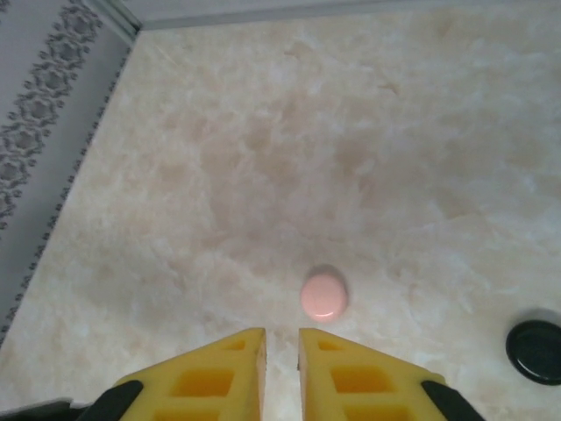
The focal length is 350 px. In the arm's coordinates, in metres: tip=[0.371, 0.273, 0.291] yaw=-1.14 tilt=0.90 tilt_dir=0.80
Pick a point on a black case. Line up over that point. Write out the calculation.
Black case: pixel (535, 352)
Going straight down, the gripper lands at: (400, 344)
Offset right in the picture ≈ 0.104 m
Offset up in the picture ≈ -0.007 m
Picture right, in the arm's axes = (cos(yaw), sin(yaw)) = (cos(-1.14), sin(-1.14)) = (0.418, -0.909)
Picture up, in the arm's axes = (-sin(yaw), cos(yaw)) = (0.909, 0.418)
Move = offset right * picture right + offset up * picture up = 0.104 * (0.418, -0.909) + (-0.007) * (0.909, 0.418) = (0.037, -0.097) m
Target = tip + move = (0.371, 0.273) + (0.037, -0.097) = (0.408, 0.176) m
Length of the move = sqrt(0.037^2 + (-0.097)^2) = 0.104 m
Already lined up (within 0.02 m)? 0.104 >= 0.02, so no
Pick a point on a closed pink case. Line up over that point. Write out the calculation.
Closed pink case: pixel (323, 296)
Going straight down, the gripper lands at: (400, 344)
Offset right in the picture ≈ -0.068 m
Offset up in the picture ≈ 0.048 m
Picture right, in the arm's axes = (cos(yaw), sin(yaw)) = (cos(-1.14), sin(-1.14)) = (0.418, -0.909)
Picture up, in the arm's axes = (-sin(yaw), cos(yaw)) = (0.909, 0.418)
Move = offset right * picture right + offset up * picture up = -0.068 * (0.418, -0.909) + 0.048 * (0.909, 0.418) = (0.015, 0.082) m
Target = tip + move = (0.371, 0.273) + (0.015, 0.082) = (0.386, 0.355) m
Length of the move = sqrt(0.015^2 + 0.082^2) = 0.083 m
Already lined up (within 0.02 m)? 0.083 >= 0.02, so no
